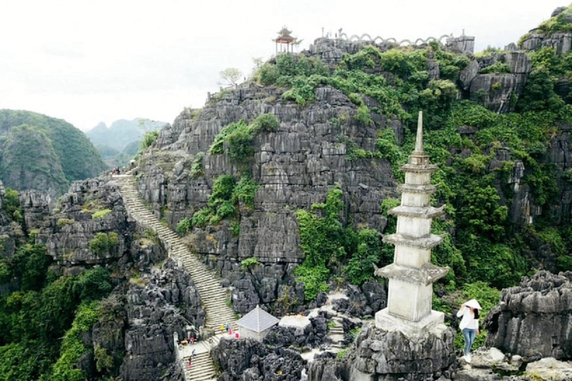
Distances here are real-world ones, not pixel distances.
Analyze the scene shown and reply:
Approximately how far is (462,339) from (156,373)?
16029mm

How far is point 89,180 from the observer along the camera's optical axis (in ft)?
104

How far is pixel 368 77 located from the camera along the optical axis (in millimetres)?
34531

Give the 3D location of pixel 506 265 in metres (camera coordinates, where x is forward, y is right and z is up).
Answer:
(29.86, 14.78, -5.01)

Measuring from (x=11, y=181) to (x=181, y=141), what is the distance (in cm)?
3710

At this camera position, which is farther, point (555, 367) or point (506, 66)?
point (506, 66)

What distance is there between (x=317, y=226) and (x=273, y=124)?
7.13 m

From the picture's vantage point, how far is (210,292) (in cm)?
2636

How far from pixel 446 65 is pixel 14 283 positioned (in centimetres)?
3525

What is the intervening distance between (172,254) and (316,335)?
11023mm

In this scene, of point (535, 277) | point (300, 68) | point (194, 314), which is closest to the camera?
point (535, 277)

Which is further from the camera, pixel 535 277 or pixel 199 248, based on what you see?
pixel 199 248

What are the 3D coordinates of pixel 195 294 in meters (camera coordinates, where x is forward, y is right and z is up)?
(25.53, -5.18, -5.94)

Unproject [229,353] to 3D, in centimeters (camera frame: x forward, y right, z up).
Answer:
(2139, -273, -780)

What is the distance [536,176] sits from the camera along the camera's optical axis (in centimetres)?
3366

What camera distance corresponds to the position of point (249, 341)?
21.8 m

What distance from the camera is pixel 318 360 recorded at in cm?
1850

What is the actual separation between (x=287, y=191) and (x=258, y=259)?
14.9ft

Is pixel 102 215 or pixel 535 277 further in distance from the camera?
pixel 102 215

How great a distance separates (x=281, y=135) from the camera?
28.8 metres

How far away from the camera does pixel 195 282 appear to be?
26.8 meters

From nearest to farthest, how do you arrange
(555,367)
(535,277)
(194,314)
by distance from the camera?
(555,367), (535,277), (194,314)

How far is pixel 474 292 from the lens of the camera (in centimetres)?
2634
